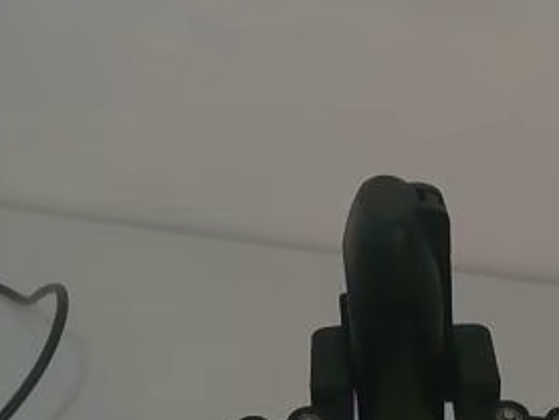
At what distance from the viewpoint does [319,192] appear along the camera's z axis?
0.520 metres

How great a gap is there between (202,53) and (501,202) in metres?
0.208

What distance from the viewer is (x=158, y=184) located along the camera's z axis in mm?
561

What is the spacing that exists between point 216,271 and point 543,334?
20.1 centimetres

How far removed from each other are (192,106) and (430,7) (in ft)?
0.557

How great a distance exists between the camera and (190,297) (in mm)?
466

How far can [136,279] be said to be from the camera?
0.488m

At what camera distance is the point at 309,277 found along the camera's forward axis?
489 millimetres

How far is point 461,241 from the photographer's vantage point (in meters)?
0.498

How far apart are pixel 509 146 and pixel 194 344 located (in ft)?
0.705

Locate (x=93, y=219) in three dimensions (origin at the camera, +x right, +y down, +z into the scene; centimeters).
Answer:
(-13.0, 0.6, 58.3)

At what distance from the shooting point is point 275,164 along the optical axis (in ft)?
1.713

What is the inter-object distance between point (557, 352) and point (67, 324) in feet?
0.858

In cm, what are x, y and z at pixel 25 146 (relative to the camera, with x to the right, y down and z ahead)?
(-17.9, -4.5, 58.8)

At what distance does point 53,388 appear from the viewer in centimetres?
38.4

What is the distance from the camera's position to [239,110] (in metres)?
0.514

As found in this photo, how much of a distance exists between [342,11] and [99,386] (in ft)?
0.801

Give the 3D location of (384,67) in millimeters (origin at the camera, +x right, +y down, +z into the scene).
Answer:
(63, -85, 468)
